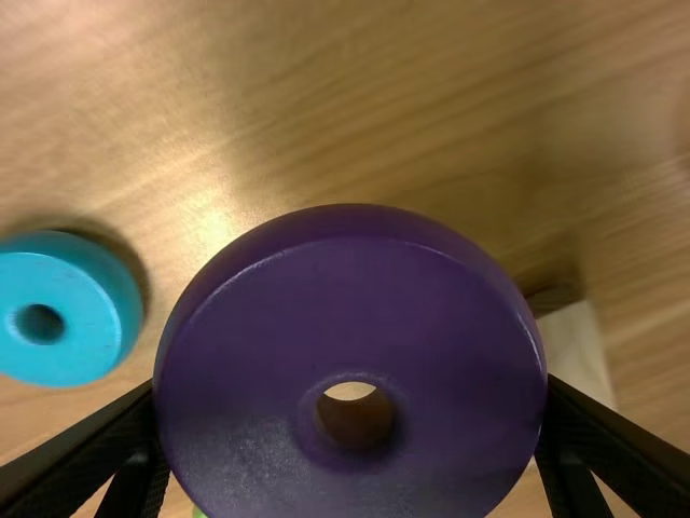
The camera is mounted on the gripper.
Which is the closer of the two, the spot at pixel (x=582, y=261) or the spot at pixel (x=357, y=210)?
the spot at pixel (x=357, y=210)

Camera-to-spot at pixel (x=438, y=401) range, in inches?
about 3.0 inches

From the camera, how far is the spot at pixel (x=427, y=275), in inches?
about 2.8 inches

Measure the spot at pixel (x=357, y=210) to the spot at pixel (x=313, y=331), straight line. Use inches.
about 0.9 inches

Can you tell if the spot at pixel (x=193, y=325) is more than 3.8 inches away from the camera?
no

